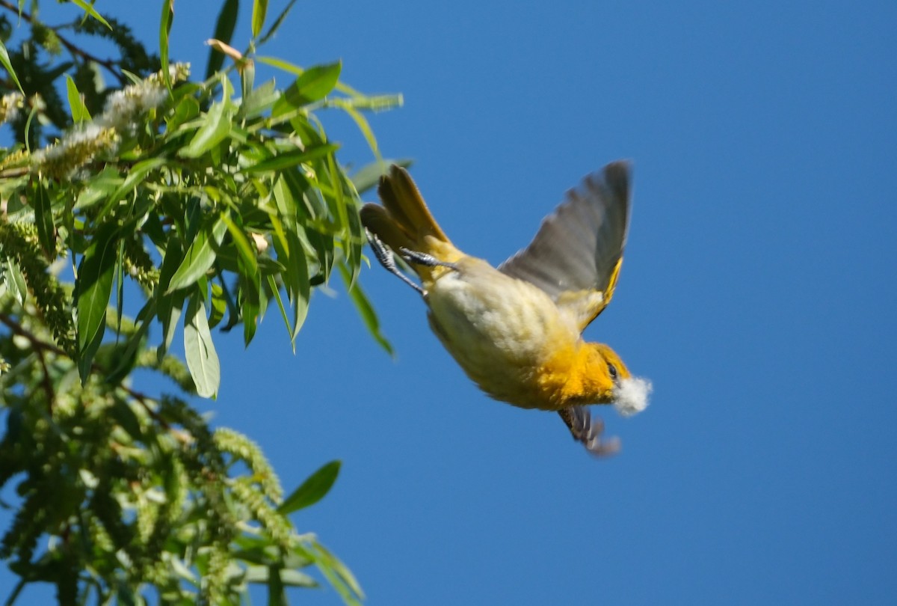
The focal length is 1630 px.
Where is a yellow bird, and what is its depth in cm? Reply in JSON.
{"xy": [523, 299], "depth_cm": 79.3}
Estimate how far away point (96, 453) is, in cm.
72.3
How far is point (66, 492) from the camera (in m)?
0.70
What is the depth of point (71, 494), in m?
0.70
